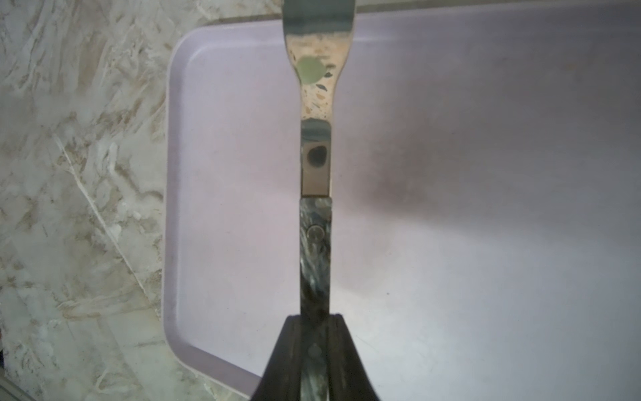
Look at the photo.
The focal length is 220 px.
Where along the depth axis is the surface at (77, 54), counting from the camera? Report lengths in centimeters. 23.0 centimeters
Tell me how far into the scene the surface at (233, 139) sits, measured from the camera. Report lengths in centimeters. 18.0 centimeters
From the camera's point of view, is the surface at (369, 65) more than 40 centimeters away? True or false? False
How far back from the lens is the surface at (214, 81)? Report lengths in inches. 7.1 inches
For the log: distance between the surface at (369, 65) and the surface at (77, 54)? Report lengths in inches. 11.7 inches
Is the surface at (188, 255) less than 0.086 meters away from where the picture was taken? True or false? False
